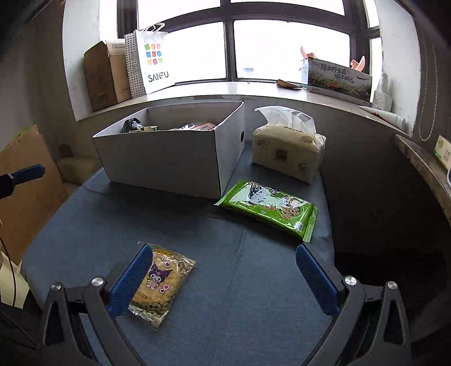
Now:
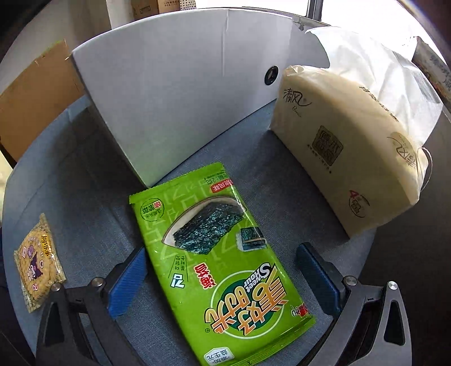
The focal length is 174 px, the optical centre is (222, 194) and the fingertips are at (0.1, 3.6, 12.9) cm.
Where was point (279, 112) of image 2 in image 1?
[256, 152]
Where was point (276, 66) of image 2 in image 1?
[243, 131]
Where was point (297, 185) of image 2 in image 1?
[276, 176]
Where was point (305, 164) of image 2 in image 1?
[275, 167]
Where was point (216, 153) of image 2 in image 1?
[238, 176]
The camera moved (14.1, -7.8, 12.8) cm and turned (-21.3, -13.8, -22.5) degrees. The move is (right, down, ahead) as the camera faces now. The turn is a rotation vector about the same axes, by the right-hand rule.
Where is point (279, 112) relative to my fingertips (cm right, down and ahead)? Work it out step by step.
In image 1: (256, 152)
Lens distortion: significant, but it mostly cancels in the depth
Without the rotation = (256, 152) rotated by (21.3, 13.8, 22.5) degrees = (345, 98)
Parallax in x = 345 - 279 = 66 px
Pixels from centre = 345 - 222 = 123 px
Depth = (focal length · move right - pixels from centre · move ahead) / parallax = (174 · 14.1 - 123 · 12.8) / 66 = (2453.4 - 1574.4) / 66 = 879 / 66 = 13.3 cm
Right of the camera ≈ 4.9 cm
Down from the camera ≈ -7.2 cm
Offset = (right, down, depth) - fingertips = (4.9, -7.2, 13.3) - (0.1, 3.6, 12.9) = (4.8, -10.8, 0.4) cm
Would the fingertips close on that exact spot? no
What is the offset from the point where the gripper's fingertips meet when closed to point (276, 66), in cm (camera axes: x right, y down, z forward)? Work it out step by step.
In image 1: (243, 131)
Lens distortion: too large to triangulate
Estimated depth ≈ 14.5 cm
Right of the camera ≈ 5.9 cm
Down from the camera ≈ -14.1 cm
Offset = (right, down, depth) - fingertips = (5.9, -14.1, 14.5) - (0.1, 3.6, 12.9) = (5.8, -17.7, 1.6) cm
Would the fingertips close on that exact spot? no
